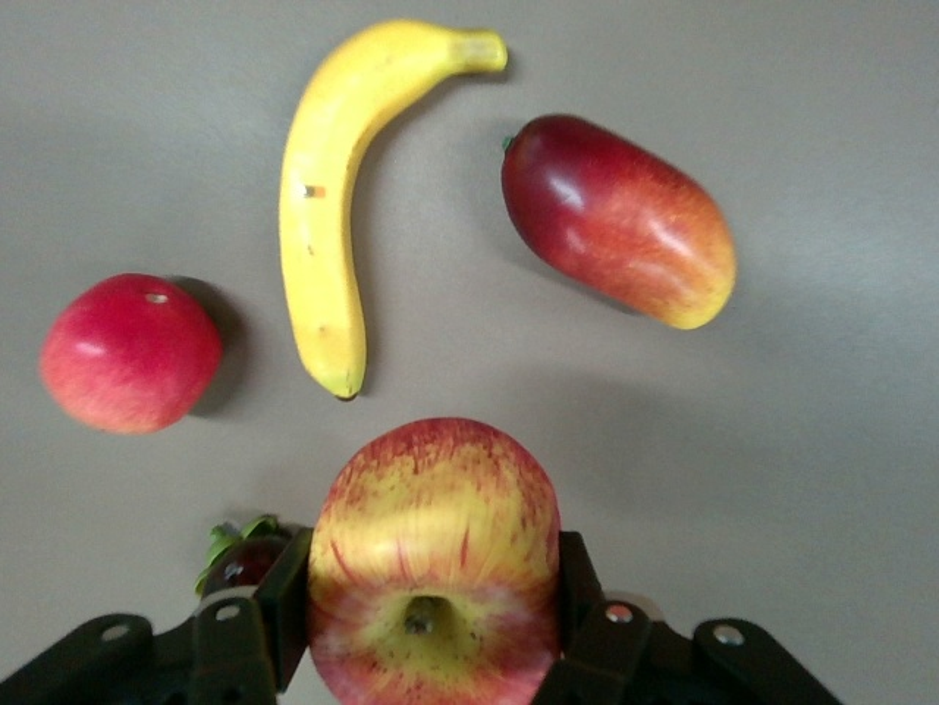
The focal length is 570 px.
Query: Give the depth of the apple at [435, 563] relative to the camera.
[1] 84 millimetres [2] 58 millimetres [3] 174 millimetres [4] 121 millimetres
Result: [4] 121 millimetres
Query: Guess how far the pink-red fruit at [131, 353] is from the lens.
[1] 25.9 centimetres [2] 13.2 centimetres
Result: [1] 25.9 centimetres
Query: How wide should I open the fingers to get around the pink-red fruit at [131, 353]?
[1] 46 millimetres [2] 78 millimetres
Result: [2] 78 millimetres
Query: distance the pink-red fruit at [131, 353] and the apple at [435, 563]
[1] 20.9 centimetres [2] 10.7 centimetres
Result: [1] 20.9 centimetres
